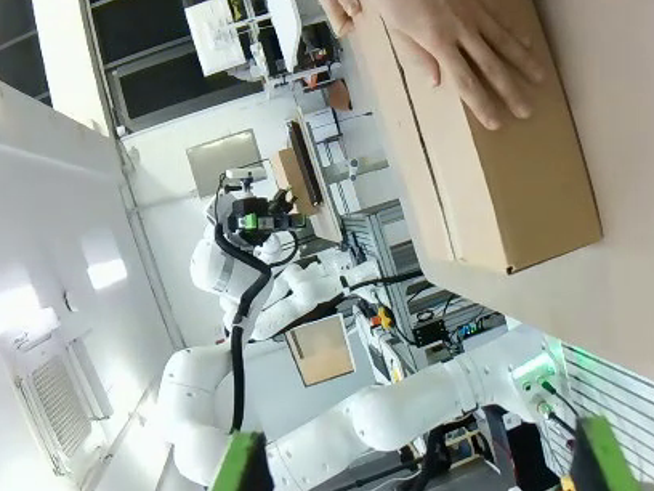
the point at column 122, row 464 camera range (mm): 3755
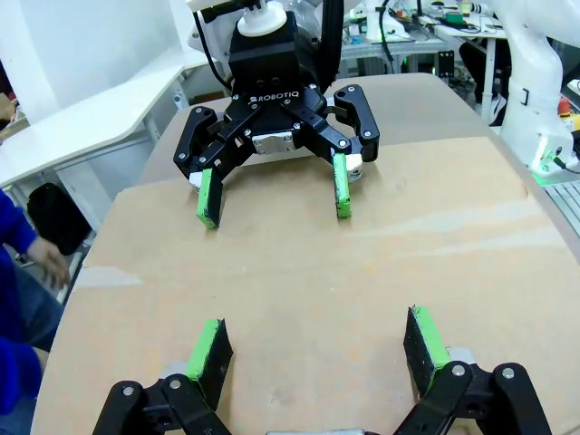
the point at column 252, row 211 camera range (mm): 231
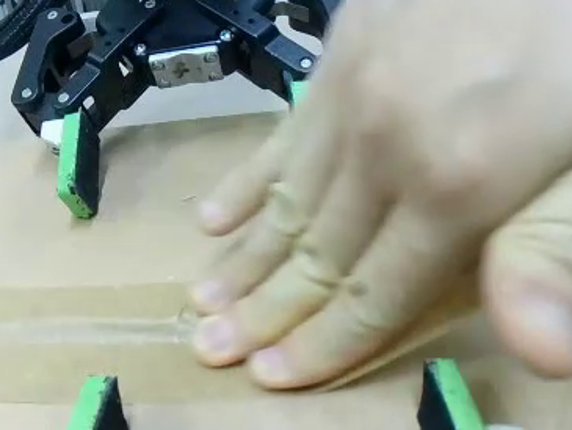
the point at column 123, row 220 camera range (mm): 217
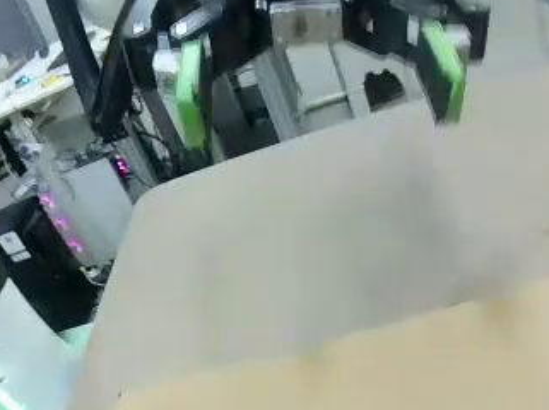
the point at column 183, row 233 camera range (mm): 669
